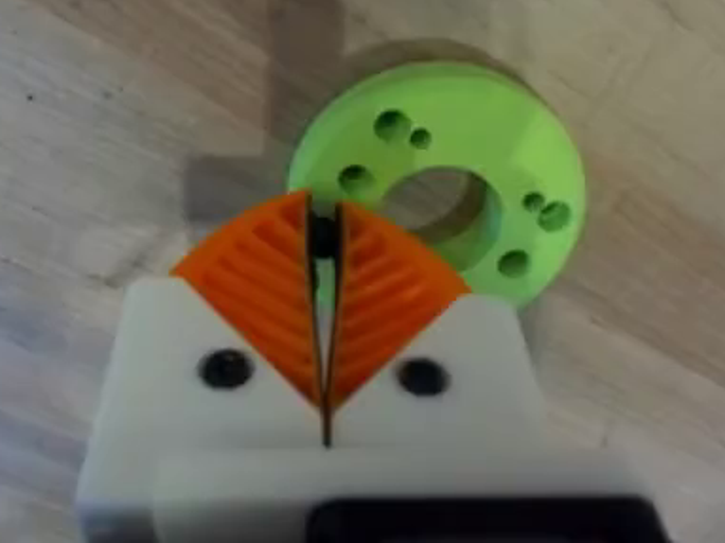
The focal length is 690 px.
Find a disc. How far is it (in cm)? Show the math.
Position in the image: (495, 175)
Edges: (335, 98), (580, 231)
Apparent size = sqrt((580 - 335)^2 + (231 - 98)^2) = 279 px
Actual size: about 8.1 cm
Depth = focal length * actual size / apparent size = 690 * 8.1 / 279 = 20.0 cm
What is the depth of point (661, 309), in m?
0.245
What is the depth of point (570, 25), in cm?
20.1
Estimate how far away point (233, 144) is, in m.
0.210
